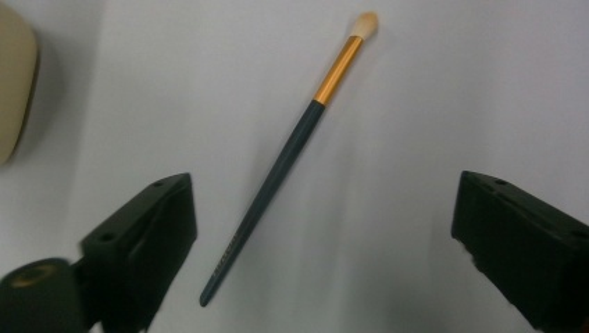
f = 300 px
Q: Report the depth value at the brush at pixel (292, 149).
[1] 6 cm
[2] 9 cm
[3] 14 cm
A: 3
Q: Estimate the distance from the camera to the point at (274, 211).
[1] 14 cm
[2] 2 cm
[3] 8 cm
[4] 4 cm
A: 1
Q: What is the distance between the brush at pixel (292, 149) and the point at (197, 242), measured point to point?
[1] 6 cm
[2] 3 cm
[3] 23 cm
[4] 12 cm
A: 1
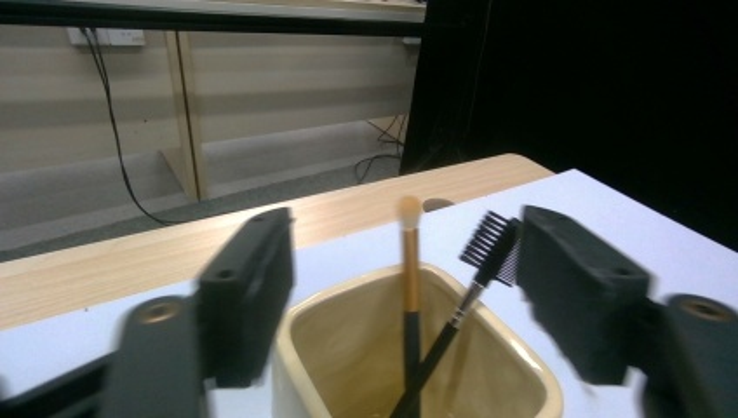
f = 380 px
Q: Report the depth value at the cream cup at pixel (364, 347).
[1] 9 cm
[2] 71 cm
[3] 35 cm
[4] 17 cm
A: 4
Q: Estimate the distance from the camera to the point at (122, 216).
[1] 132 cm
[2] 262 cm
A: 1
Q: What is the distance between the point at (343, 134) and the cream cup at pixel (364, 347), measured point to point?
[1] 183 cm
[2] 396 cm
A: 1
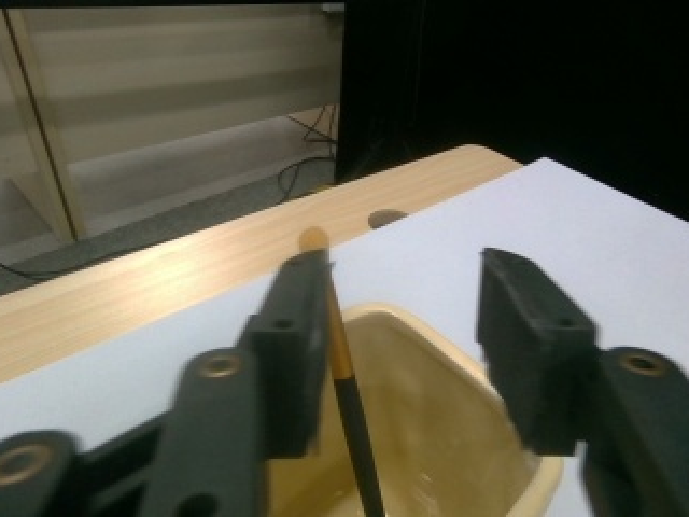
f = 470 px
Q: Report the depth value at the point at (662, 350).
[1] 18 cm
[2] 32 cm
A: 2
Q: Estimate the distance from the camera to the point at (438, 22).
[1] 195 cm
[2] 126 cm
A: 2
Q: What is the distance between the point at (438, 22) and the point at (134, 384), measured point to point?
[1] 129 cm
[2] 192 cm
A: 1
